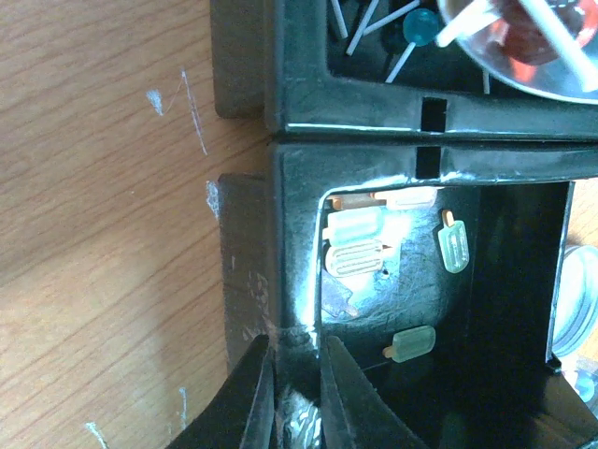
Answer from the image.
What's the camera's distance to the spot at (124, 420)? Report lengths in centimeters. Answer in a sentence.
In this image, the depth of the spot at (124, 420) is roughly 13.4 cm.
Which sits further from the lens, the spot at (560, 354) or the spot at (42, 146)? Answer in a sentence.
Ranking the spot at (42, 146) and the spot at (560, 354) by depth, the farther comes out as the spot at (560, 354).
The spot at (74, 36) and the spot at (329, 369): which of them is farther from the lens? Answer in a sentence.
Of the spot at (74, 36) and the spot at (329, 369), the more remote from the camera is the spot at (74, 36).
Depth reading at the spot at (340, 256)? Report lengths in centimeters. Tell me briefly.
The spot at (340, 256) is at a depth of 15.6 cm.
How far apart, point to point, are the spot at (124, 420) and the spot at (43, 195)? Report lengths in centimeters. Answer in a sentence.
The straight-line distance between the spot at (124, 420) and the spot at (43, 195) is 8.6 cm.
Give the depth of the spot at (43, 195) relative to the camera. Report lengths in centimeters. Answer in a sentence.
In this image, the depth of the spot at (43, 195) is roughly 11.1 cm.
